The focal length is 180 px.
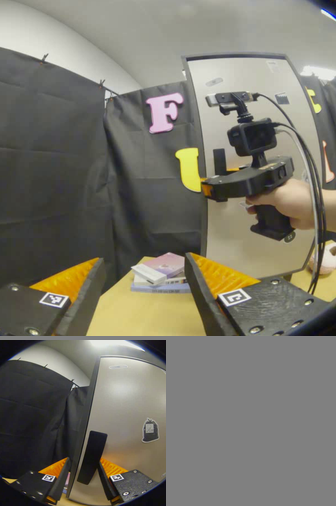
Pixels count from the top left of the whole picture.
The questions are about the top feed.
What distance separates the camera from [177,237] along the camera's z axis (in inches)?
43.07

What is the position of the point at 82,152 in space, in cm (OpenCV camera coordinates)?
(-57.3, -11.6, 110.1)

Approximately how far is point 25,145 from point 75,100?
567 mm

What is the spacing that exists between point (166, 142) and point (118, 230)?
2.660 ft

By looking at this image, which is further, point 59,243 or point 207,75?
point 59,243

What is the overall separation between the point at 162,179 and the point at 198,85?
2.515ft

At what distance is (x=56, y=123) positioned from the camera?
914mm

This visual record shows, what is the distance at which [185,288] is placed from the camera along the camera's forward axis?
561 millimetres

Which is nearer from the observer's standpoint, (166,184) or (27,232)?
(27,232)

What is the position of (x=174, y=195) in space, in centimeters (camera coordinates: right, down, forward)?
(4.6, 20.0, 113.9)

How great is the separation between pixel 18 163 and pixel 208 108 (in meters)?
0.912

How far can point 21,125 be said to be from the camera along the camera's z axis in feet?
2.265

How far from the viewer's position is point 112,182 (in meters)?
1.248

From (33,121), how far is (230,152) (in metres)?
0.996

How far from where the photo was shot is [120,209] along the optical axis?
1209 mm

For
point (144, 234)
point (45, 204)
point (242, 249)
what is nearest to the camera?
point (242, 249)

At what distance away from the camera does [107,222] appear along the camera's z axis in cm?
121.3

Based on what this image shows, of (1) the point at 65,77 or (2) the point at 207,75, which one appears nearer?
(2) the point at 207,75

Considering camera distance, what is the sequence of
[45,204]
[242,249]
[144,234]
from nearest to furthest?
[242,249], [45,204], [144,234]

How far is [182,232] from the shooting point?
1.092 meters

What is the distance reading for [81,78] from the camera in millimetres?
1145

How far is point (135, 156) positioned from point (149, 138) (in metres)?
0.192

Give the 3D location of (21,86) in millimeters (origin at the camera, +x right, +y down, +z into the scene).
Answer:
(-822, -549, 661)
